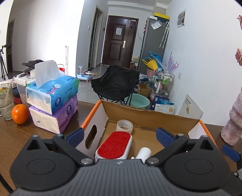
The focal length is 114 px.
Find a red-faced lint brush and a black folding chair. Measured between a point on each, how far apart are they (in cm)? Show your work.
Red-faced lint brush: at (114, 145), depth ≈ 20.5 cm
Black folding chair: at (114, 83), depth ≈ 154.3 cm
Gap across the image ≈ 33.3 cm
Depth gap = 154.3 - 20.5 = 133.8 cm
Straight-line distance = √(gap across the image² + depth gap²) = √(33.3² + 133.8²) = 137.9 cm
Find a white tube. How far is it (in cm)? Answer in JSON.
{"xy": [144, 152], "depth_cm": 22.4}
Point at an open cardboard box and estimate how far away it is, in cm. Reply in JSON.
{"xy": [135, 114], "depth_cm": 32.1}
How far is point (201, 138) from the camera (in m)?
0.078
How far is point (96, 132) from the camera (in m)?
0.259
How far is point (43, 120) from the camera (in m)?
0.239
